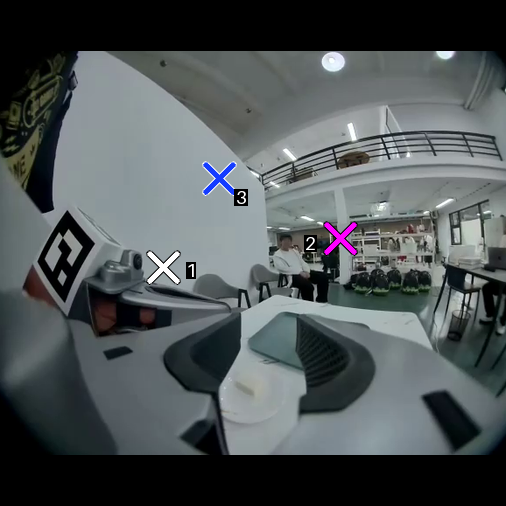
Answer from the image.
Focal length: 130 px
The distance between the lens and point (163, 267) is 1.00 m.
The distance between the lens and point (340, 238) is 2.65 m.
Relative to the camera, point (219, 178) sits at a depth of 1.40 m.
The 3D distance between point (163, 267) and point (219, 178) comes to 1.11 m.
